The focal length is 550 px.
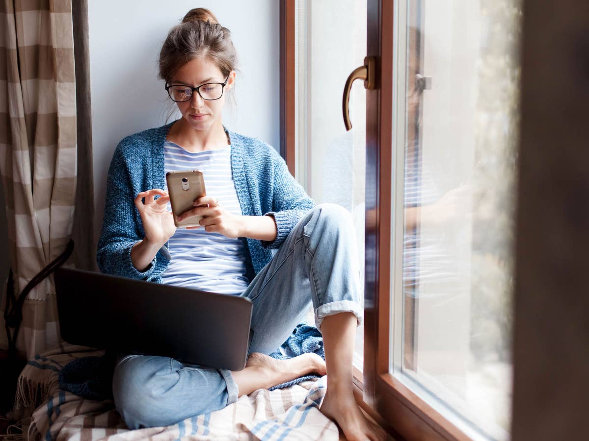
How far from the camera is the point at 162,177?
1447 mm

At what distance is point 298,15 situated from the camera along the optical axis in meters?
1.74

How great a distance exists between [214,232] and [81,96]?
58 cm

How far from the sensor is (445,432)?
93cm

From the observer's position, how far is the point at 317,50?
1.67m

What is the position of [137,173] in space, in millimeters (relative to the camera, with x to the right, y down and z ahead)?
(-414, -125, 1437)

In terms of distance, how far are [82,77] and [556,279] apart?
155cm

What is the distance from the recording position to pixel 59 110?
147 cm

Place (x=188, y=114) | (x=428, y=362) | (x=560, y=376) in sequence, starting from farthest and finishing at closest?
(x=188, y=114)
(x=428, y=362)
(x=560, y=376)

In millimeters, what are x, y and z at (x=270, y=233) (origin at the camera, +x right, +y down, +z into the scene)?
(-58, 31, 1319)

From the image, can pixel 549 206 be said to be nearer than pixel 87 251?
Yes

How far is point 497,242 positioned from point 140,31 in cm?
127

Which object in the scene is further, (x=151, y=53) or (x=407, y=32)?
(x=151, y=53)

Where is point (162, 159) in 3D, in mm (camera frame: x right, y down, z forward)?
(-353, -165, 1460)

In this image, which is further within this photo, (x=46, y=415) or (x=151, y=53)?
(x=151, y=53)

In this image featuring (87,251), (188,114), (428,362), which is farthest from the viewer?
(87,251)

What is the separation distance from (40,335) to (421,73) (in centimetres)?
123

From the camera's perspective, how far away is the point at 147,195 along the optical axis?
1.29m

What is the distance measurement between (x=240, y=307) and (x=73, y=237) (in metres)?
0.86

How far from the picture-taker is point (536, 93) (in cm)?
29

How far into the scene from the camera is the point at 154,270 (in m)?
1.35

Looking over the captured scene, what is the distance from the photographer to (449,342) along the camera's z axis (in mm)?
970

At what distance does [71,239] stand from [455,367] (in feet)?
3.81
